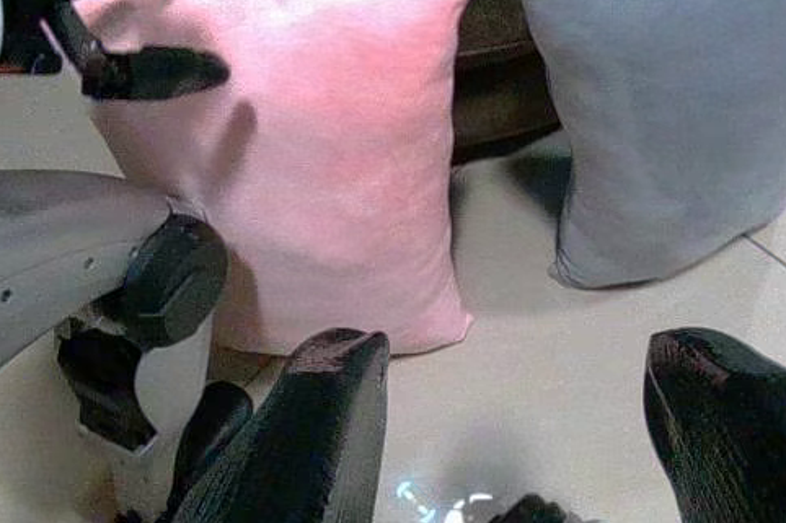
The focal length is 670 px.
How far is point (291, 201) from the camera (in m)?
0.430
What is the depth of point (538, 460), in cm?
63.3
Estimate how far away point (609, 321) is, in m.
0.675
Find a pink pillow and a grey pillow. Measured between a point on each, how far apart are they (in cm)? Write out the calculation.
Pink pillow: at (315, 158), depth ≈ 40.8 cm
Grey pillow: at (700, 33), depth ≈ 39.3 cm
Offset across the image ≈ 24.2 cm
Depth offset = 40.8 − 39.3 = 1.5 cm
Straight-line distance = √(offset across the image² + depth offset²) = √(24.2² + 1.5²) = 24.2 cm
